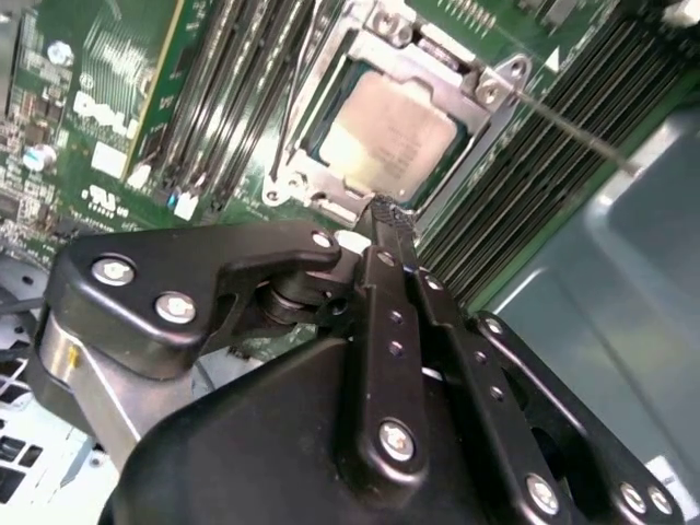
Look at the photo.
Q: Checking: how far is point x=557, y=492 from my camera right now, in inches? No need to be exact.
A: 3 in.
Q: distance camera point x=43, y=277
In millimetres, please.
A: 230 mm.
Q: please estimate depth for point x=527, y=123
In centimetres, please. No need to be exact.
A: 17 cm.
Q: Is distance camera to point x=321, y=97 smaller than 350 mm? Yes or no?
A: Yes.
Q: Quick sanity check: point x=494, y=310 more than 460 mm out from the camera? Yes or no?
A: No.
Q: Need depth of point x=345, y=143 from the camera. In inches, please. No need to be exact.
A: 7 in.
